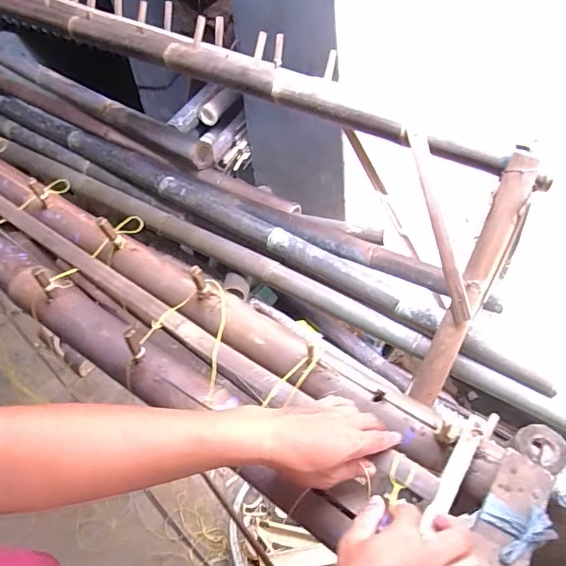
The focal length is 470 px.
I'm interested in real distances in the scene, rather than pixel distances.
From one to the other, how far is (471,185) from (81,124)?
1.613 metres

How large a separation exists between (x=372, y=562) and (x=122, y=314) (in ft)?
1.540

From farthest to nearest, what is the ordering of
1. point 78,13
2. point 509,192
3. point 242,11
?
point 242,11
point 78,13
point 509,192

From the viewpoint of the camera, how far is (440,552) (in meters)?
0.399

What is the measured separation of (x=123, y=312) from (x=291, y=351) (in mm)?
258

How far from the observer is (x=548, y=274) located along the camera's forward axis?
1298 mm

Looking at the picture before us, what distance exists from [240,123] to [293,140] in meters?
0.270

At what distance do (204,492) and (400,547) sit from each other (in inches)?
46.69

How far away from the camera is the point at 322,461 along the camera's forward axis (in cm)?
43.5

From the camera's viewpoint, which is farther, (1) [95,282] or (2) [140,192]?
(2) [140,192]

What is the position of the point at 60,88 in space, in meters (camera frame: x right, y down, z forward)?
(-0.994, -0.871, 2.094)

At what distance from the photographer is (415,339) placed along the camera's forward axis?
1.159m

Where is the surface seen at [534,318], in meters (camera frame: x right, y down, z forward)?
(0.696, 0.097, 1.297)

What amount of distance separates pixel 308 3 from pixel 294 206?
0.571 metres

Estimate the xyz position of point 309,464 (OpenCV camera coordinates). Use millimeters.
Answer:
(24, 167, 431)

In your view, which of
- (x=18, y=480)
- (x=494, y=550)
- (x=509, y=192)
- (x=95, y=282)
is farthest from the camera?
(x=509, y=192)

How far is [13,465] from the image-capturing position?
14.16 inches

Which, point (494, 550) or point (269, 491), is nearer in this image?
point (494, 550)

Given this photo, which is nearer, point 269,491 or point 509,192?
point 269,491

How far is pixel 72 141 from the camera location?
1.700 meters

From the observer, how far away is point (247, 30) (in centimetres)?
150.3

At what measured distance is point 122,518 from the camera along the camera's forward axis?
139.2 cm

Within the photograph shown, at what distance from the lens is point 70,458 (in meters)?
0.379
